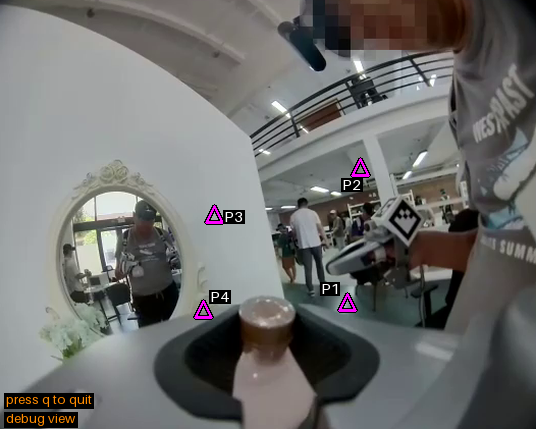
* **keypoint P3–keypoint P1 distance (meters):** 2.38
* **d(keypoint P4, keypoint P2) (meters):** 4.29
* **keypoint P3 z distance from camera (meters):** 0.77
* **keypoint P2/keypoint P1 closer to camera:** keypoint P1
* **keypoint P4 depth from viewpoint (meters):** 0.57
